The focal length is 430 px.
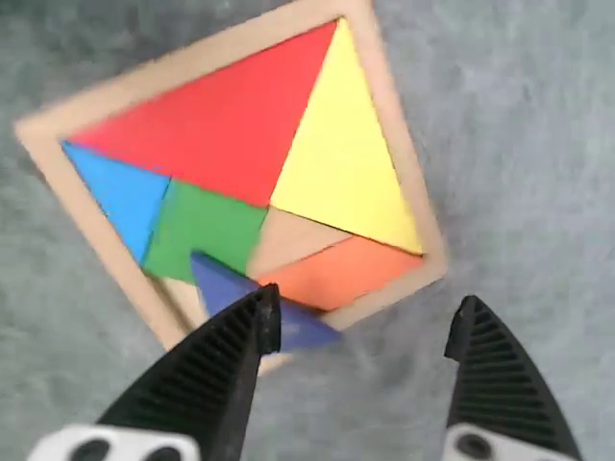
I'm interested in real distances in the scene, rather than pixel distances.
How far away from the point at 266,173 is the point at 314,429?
127 mm

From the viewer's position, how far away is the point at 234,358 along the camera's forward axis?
100mm

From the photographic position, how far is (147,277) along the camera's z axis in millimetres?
160

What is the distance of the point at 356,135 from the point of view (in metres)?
0.162

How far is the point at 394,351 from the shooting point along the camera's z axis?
204 millimetres

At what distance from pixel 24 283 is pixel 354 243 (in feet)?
0.402

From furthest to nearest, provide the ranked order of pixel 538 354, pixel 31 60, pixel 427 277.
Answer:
pixel 538 354 → pixel 427 277 → pixel 31 60

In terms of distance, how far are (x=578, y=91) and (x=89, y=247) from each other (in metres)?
0.205

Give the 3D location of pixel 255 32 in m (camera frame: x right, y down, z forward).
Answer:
(-0.021, -0.067, 0.146)

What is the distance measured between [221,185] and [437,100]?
91 millimetres

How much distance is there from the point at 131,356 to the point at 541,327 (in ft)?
0.638

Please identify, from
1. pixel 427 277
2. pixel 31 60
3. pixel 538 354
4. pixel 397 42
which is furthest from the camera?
pixel 538 354

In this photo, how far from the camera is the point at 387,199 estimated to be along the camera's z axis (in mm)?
172

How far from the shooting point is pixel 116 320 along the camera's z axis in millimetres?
168

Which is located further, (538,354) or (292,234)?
(538,354)

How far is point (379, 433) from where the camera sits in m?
0.217

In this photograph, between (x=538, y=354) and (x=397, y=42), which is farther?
(x=538, y=354)

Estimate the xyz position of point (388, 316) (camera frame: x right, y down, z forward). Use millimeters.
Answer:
(33, 39, 198)

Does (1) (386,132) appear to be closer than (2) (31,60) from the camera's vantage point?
No

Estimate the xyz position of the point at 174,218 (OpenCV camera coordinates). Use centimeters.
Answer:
(-5.0, -0.4, 15.4)

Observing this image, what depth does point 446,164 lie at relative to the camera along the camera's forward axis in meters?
0.182

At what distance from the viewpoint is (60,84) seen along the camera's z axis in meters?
0.140

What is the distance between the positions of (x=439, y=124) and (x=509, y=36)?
42 millimetres
